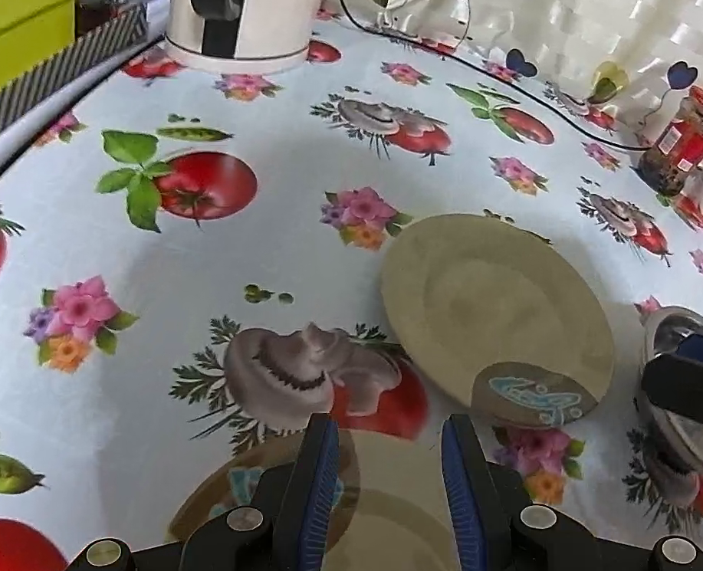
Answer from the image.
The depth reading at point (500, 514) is 7.6 centimetres.
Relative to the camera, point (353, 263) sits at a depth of 27.3 centimetres.
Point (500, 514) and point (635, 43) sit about 62.9 centimetres from each other.
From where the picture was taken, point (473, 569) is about 7.2 centimetres away.
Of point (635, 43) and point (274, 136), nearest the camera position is point (274, 136).
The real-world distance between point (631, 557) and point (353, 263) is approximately 22.4 centimetres.
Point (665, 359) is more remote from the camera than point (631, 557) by 6.8 centimetres.
